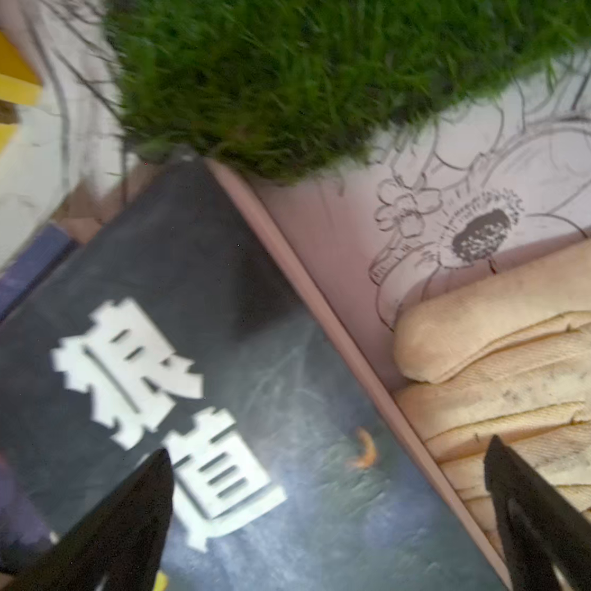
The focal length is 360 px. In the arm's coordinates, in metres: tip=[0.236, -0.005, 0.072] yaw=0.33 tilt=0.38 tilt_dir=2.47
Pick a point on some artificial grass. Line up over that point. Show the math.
Artificial grass: at (277, 56)
Going straight down, the gripper lands at: (349, 415)
Offset right in the image ~ -0.031 m
Offset up in the image ~ 0.115 m
Image right, in the arm's axes = (cos(yaw), sin(yaw)) = (cos(0.33), sin(0.33)) = (0.946, 0.324)
Image up, in the arm's axes = (-sin(yaw), cos(yaw)) = (-0.324, 0.946)
Move = offset right * image right + offset up * image up = -0.031 * (0.946, 0.324) + 0.115 * (-0.324, 0.946) = (-0.067, 0.099) m
Target = tip + move = (0.236, -0.005) + (-0.067, 0.099) = (0.169, 0.094) m
Distance to move = sqrt((-0.067)**2 + 0.099**2) = 0.120 m
Lined up to begin with (within 0.02 m)? 0.120 >= 0.02, so no
